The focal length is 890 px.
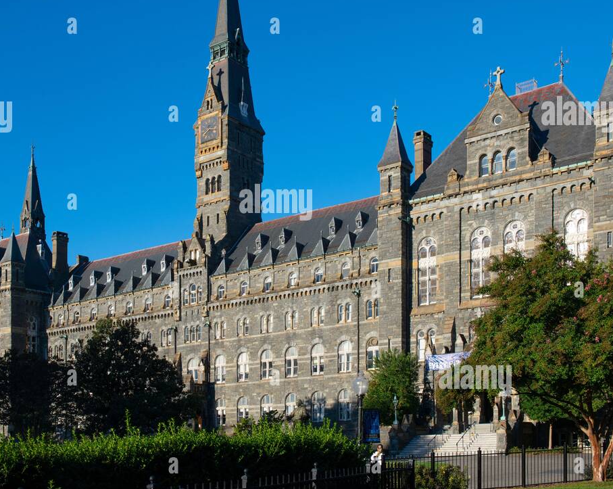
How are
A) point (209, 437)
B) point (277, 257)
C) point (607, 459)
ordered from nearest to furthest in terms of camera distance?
1. point (209, 437)
2. point (607, 459)
3. point (277, 257)

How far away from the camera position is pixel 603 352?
3217 centimetres

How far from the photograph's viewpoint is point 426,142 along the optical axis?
65385 mm

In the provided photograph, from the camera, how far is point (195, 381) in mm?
77045

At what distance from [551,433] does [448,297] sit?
12.4 m

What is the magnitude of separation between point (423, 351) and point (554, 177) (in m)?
14.0

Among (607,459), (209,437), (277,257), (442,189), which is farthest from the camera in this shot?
(277,257)

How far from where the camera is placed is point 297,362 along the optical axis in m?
70.4

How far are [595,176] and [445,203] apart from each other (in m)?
10.3

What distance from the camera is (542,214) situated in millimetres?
54640

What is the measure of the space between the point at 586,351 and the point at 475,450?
16122mm

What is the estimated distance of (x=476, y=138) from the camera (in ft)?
191

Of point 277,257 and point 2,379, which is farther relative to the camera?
point 277,257

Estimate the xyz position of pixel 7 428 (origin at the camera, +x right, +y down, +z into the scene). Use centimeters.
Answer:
(-2229, 1373, 6562)

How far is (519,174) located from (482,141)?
375 cm

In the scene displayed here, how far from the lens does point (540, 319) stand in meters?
34.4

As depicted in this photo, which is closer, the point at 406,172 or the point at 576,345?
the point at 576,345

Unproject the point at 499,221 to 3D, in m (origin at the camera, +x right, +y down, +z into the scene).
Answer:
(12.20, -1.45, 56.44)

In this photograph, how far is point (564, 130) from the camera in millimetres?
56549

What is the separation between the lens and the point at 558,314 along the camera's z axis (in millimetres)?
34801

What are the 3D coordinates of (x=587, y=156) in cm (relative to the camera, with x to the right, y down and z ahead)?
(1673, -524, 5337)

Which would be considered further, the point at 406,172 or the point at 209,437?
the point at 406,172

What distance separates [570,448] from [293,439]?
16.3m
